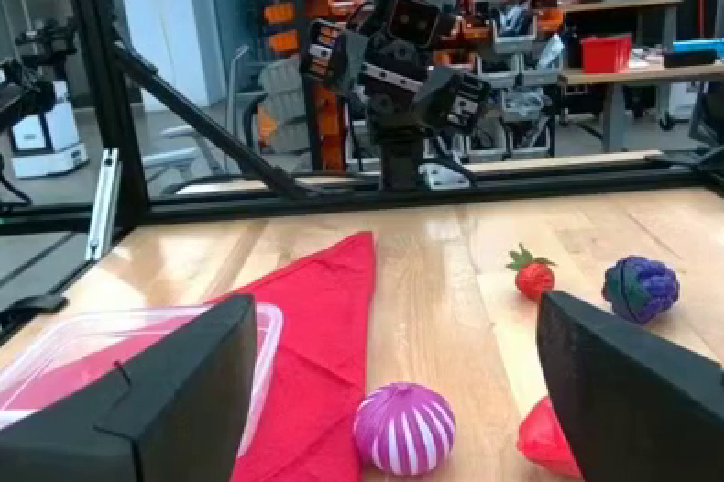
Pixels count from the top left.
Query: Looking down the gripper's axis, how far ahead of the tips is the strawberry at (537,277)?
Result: Approximately 34.3 cm
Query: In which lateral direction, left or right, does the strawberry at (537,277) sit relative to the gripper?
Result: Right
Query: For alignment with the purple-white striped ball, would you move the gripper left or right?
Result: Right
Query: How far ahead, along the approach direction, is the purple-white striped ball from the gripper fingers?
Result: Approximately 15.7 cm
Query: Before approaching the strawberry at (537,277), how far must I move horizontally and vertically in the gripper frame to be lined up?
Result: Right: 15.3 cm, down: 16.2 cm
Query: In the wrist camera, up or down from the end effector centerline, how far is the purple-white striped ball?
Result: Down: 15.7 cm
